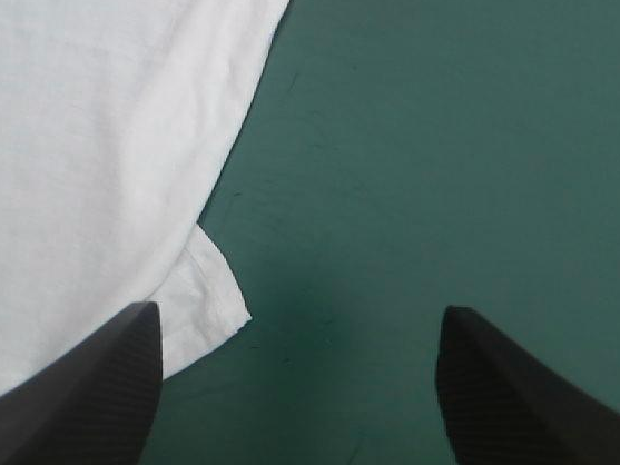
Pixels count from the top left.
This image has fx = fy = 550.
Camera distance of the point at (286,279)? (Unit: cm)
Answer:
31.7 cm from the camera.
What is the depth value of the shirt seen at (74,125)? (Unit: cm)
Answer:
That's 31.8 cm.
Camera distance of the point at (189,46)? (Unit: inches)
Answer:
I'd say 12.9 in.
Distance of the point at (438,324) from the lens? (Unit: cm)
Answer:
It's about 31.8 cm away.
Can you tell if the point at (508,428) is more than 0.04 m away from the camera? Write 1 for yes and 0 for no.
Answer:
1
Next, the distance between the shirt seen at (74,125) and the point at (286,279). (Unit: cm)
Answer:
Just about 15.4 cm.
